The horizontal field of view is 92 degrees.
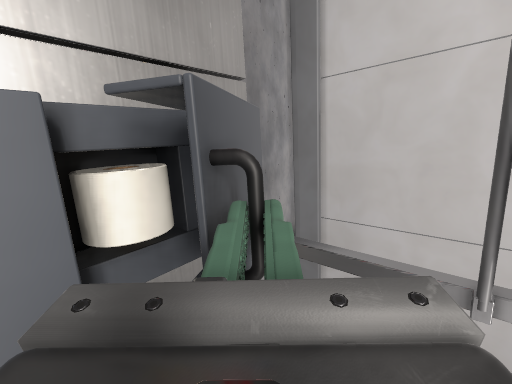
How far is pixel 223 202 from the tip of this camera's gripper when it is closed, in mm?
24

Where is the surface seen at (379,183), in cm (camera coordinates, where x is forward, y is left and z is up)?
(181.9, -90.7, 6.2)

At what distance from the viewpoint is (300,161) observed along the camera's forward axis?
85.24 inches

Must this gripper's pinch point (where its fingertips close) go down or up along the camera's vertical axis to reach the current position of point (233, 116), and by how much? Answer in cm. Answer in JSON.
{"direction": "up", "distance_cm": 7.2}

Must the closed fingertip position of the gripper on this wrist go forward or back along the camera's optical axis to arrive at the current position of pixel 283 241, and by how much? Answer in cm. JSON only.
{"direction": "back", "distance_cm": 4.9}

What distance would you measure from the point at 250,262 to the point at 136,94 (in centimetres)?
16.6

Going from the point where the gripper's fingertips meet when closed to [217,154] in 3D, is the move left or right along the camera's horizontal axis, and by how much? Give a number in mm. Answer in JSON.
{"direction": "left", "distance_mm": 23}

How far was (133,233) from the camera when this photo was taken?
207mm

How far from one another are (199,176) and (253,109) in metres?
0.136

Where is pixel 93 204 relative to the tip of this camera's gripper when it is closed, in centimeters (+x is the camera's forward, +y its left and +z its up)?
(3.4, 13.0, 0.4)

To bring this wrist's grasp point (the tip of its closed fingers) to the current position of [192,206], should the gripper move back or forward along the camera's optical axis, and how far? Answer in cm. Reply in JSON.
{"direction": "forward", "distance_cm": 11.9}

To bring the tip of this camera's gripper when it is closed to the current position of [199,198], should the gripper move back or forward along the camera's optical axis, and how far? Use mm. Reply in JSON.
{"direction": "back", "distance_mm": 23}

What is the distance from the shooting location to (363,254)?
1.408 ft

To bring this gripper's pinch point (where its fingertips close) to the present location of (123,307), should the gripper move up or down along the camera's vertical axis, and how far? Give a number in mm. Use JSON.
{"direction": "down", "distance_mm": 18}

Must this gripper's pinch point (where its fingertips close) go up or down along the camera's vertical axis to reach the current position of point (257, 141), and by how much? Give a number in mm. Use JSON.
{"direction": "up", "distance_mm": 68}

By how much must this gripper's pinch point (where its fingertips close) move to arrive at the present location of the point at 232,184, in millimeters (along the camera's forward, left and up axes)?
(23, 18, 20)

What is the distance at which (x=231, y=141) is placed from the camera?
0.184 m

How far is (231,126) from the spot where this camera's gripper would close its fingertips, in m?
0.069

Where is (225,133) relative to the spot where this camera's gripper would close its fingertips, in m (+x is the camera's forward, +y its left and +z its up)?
(0.009, 0.022, 0.055)

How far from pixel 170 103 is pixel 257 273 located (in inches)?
5.33
